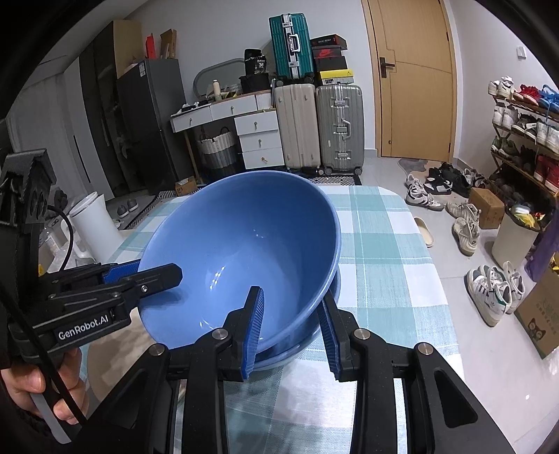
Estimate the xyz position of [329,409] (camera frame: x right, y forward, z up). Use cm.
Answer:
(3.8, 15.4, -16.1)

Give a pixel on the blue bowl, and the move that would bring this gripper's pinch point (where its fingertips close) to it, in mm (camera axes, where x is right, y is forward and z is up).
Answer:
(245, 251), offset (-46, 80, 25)

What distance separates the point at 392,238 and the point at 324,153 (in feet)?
4.638

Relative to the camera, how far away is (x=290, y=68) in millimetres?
1193

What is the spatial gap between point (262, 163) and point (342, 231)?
4.985 feet

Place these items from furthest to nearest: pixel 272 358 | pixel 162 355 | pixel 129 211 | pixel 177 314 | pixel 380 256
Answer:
1. pixel 129 211
2. pixel 380 256
3. pixel 177 314
4. pixel 272 358
5. pixel 162 355

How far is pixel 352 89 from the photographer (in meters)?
1.189

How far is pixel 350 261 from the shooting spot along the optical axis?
30.4 centimetres

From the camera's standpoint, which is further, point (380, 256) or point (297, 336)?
point (380, 256)

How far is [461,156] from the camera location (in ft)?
5.377

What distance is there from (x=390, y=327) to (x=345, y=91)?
5.074 ft

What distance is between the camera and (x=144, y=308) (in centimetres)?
12.8

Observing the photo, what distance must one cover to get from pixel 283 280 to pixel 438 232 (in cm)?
112.1

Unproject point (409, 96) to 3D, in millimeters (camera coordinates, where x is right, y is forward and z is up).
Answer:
(1151, 1471, 1393)

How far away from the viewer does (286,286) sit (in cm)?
17.7

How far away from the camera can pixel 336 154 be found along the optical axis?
1530mm

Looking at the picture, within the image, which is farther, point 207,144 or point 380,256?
point 207,144

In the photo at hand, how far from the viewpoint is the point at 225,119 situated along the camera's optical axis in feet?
5.962
